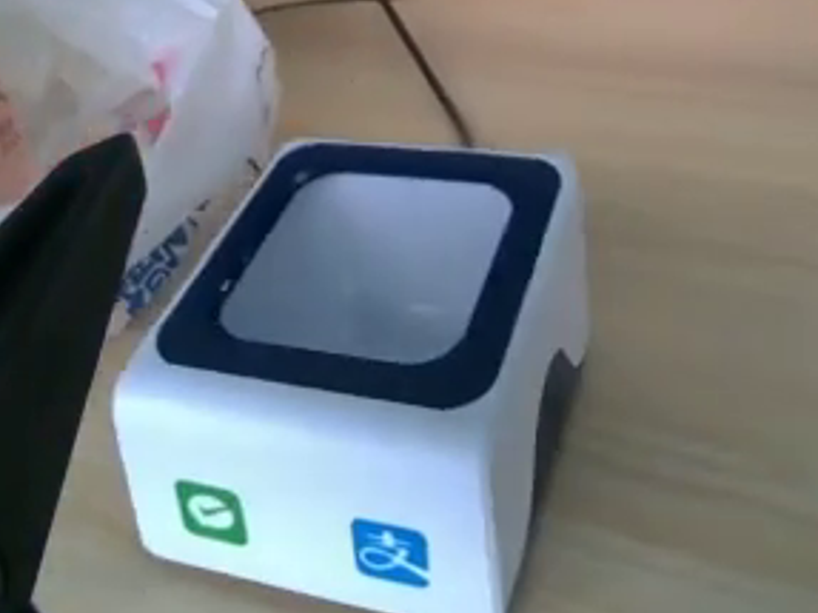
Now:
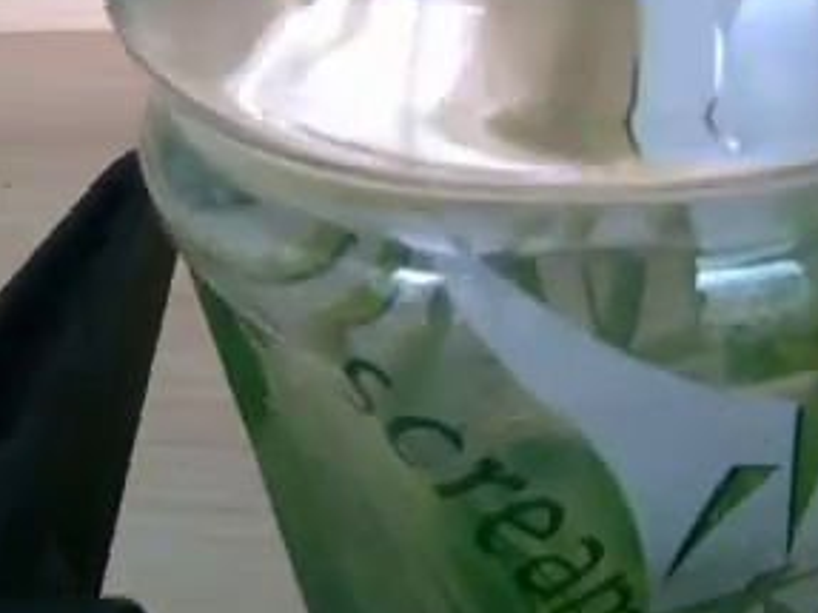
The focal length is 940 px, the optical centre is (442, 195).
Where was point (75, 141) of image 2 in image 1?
[725, 69]
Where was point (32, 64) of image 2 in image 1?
[644, 4]
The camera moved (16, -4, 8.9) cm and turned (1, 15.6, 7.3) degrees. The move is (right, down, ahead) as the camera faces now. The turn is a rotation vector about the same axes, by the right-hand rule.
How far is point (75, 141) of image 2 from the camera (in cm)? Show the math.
Match in image 1: (725, 69)
Lens distortion: small
Without the rotation = (725, 69) rotated by (-1, -15.6, -7.3) degrees = (445, 73)
Disparity in x = 445 − 75 = 370 px
Pixels from centre = 445 − 442 = 3 px
Depth = (focal length × move right − pixels from centre × move ahead) ÷ disparity = (940 × 16 − 3 × 8.9) ÷ 370 = (15040 − 26.7) ÷ 370 = 15013.3 ÷ 370 = 40.6 cm
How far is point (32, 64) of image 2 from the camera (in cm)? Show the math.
Match in image 1: (644, 4)
Lens distortion: small
Without the rotation = (644, 4) rotated by (-1, -15.6, -7.3) degrees = (361, 17)
Disparity in x = 361 − 32 = 329 px
Pixels from centre = 361 − 442 = -81 px
Depth = (focal length × move right − pixels from centre × move ahead) ÷ disparity = (940 × 16 − (-81) × 8.9) ÷ 329 = (15040 − (-720.9)) ÷ 329 = 15760.9 ÷ 329 = 47.9 cm
